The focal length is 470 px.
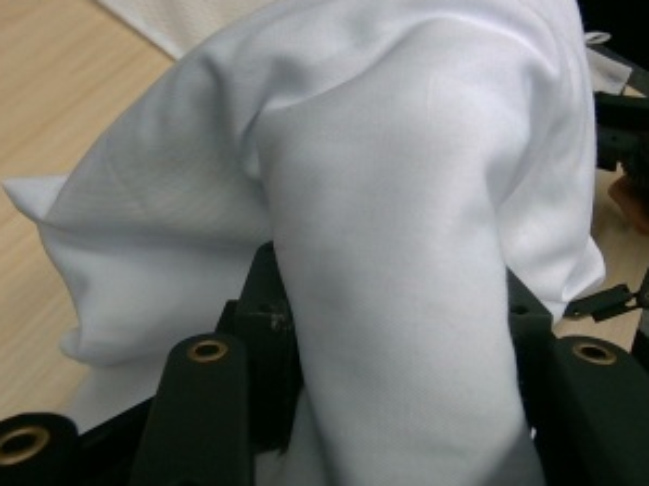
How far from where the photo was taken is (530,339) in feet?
0.247

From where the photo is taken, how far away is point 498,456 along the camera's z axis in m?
0.061

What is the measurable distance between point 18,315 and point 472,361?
268 mm

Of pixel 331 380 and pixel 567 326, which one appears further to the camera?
pixel 567 326

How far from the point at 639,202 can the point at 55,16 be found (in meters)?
0.438

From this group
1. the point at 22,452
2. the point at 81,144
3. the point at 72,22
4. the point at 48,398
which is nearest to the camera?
the point at 22,452

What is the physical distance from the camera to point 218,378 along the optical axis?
6.6 centimetres

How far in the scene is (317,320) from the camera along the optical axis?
0.073 m

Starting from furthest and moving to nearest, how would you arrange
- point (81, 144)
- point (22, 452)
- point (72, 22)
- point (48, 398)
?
point (72, 22)
point (81, 144)
point (48, 398)
point (22, 452)

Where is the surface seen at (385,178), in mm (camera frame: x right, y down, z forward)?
(9, -9, 70)

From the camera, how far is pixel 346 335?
0.228 ft

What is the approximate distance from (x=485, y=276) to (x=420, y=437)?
24mm

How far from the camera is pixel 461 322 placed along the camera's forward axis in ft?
0.213

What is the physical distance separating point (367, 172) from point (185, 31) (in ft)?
1.131

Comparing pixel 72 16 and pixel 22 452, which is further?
pixel 72 16

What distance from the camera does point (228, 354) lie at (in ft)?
0.232

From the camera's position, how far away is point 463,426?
0.061m

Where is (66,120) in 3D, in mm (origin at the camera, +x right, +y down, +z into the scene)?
(-170, -81, 310)

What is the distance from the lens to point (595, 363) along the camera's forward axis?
0.067 meters

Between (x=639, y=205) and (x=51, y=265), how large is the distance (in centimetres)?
38.0

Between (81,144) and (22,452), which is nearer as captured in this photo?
(22,452)

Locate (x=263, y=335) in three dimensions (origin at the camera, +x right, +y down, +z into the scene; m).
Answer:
(-0.010, 0.015, 0.078)
